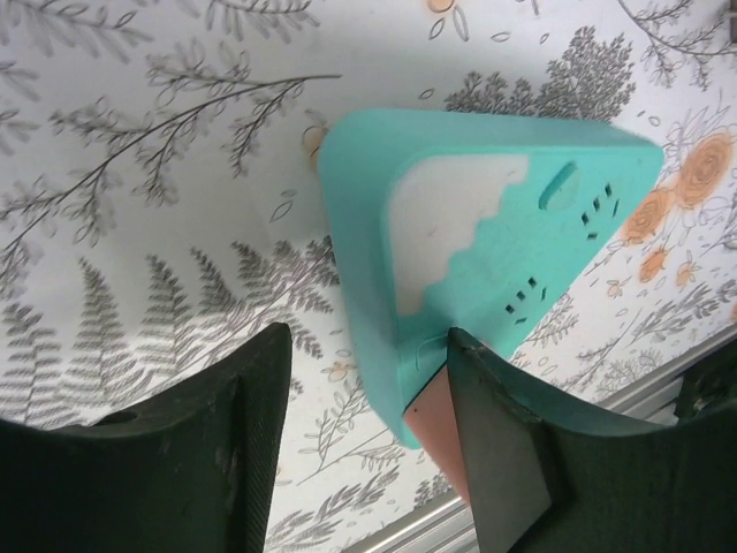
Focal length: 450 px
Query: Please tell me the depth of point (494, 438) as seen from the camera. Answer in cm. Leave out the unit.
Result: 8.9
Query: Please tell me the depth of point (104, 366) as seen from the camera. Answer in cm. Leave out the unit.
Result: 14.7
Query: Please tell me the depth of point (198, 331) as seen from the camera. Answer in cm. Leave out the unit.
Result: 15.5
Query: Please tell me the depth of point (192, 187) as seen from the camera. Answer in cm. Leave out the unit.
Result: 13.4
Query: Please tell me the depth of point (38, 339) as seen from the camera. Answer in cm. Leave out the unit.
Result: 13.4
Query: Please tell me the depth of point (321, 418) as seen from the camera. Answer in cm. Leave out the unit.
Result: 20.0
